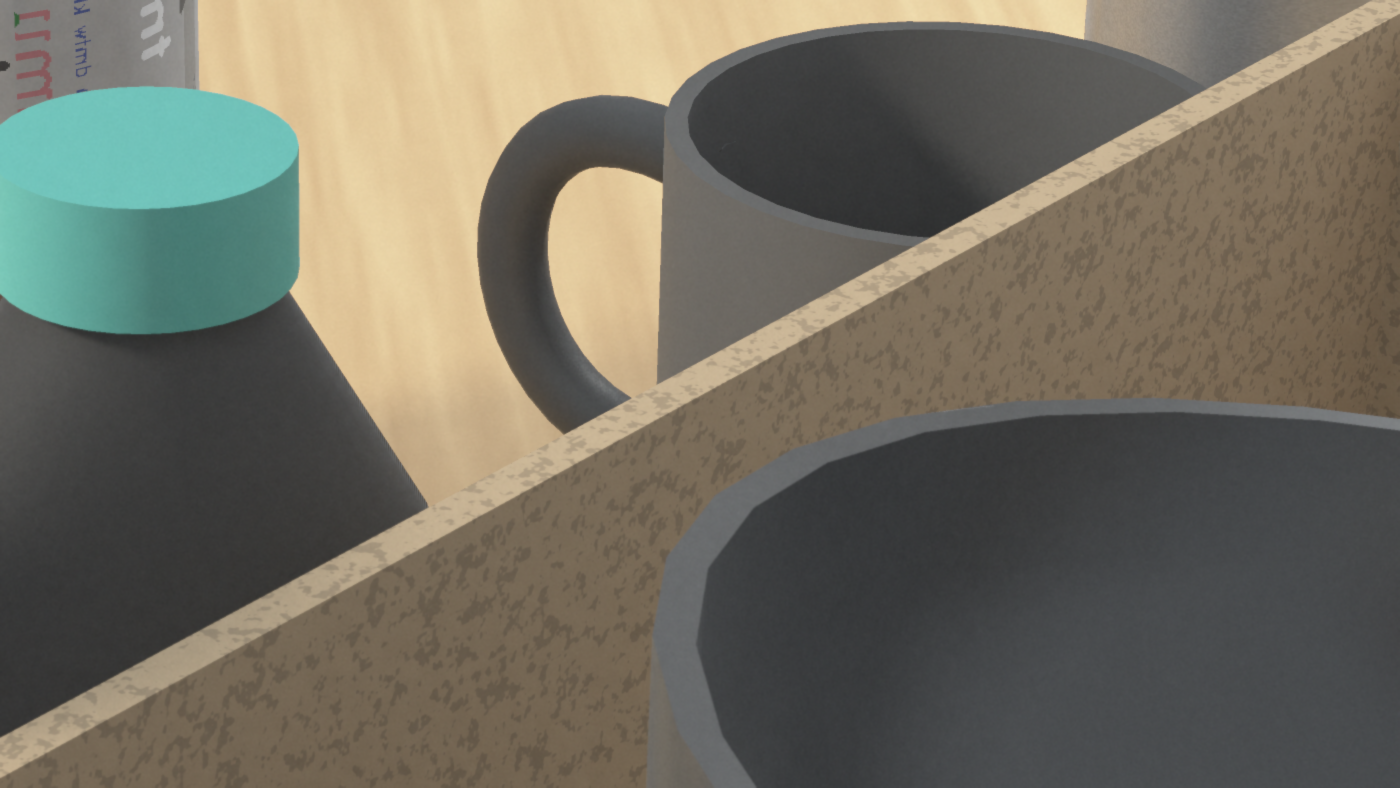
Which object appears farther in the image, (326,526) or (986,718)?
(326,526)

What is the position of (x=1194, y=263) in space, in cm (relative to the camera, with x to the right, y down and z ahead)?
(5.5, -1.4, 52.7)

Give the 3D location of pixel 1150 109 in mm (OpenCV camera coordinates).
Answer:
(61, -38, 642)

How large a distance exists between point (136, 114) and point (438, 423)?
0.823 ft

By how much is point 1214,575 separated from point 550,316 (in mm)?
280

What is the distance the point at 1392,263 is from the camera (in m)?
0.57

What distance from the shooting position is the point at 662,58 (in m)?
0.85

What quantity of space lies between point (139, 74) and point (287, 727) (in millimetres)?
196

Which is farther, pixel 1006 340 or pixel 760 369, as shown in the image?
pixel 1006 340

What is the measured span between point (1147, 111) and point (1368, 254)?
0.283ft

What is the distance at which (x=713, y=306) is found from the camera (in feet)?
1.99

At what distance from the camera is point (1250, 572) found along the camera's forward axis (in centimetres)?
39.9

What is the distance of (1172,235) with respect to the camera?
1.708 ft

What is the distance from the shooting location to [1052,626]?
387 millimetres

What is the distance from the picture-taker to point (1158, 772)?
1.289 feet

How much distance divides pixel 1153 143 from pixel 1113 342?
0.02 meters

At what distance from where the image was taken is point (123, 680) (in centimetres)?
40.1

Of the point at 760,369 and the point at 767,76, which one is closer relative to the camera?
the point at 760,369

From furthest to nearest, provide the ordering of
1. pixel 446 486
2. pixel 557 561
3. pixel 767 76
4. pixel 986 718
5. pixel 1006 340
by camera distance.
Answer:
pixel 446 486 → pixel 767 76 → pixel 1006 340 → pixel 557 561 → pixel 986 718

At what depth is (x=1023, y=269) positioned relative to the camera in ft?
1.63

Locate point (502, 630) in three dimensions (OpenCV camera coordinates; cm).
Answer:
(-1.8, 2.2, 43.8)

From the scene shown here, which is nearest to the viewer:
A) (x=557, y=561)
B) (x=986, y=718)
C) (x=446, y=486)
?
(x=986, y=718)

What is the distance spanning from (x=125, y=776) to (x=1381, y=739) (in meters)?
0.11
